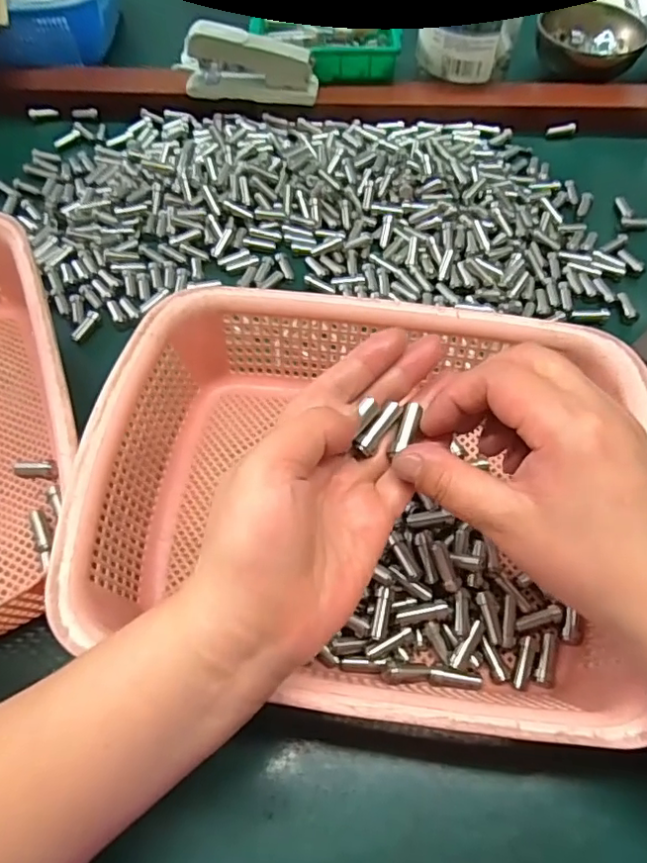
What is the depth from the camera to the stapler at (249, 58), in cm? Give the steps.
Opposite edges: (180, 59), (312, 67)
Actual span across the view ≈ 12.1 cm
Apparent span = √((312 − 180)² + (67 − 59)²) = 132 px
Focal length ≈ 570 px
Distance = focal length × actual span ÷ apparent span = 570 × 12.1 ÷ 132 = 52.2 cm
